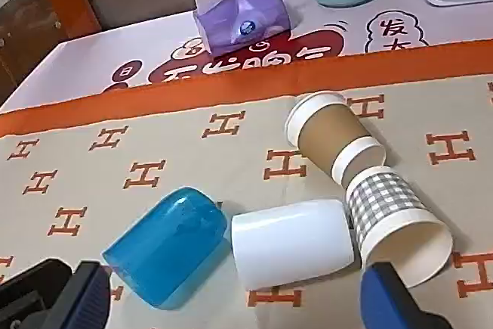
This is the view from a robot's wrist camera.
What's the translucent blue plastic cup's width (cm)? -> 6.6
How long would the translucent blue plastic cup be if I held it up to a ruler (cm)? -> 10.2
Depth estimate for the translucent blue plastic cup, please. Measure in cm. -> 38.0
